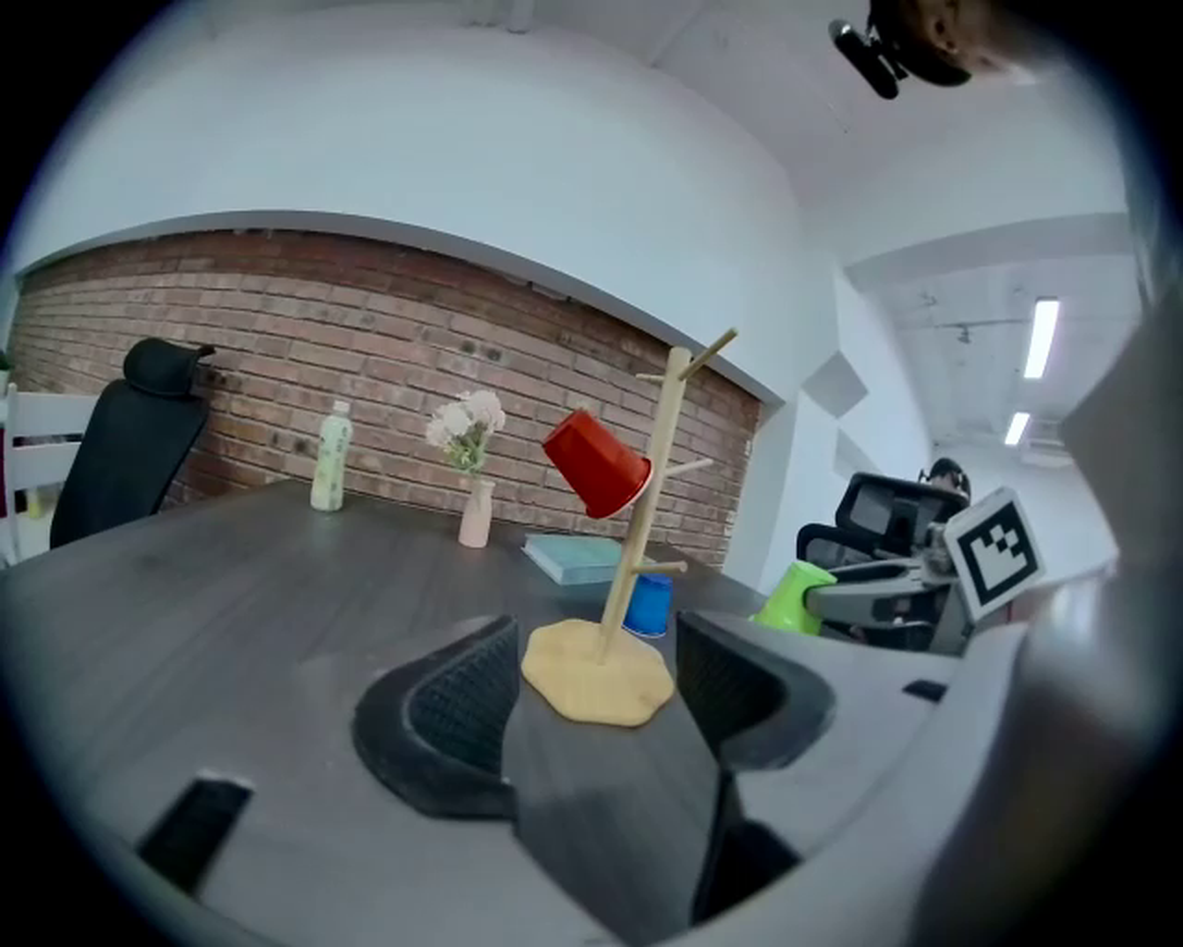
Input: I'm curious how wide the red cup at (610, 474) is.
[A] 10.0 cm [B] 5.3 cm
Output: B
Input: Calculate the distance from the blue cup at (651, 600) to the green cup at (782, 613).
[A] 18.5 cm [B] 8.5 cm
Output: A
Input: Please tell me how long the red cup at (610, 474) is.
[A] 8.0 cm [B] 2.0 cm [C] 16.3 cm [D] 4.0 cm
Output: A
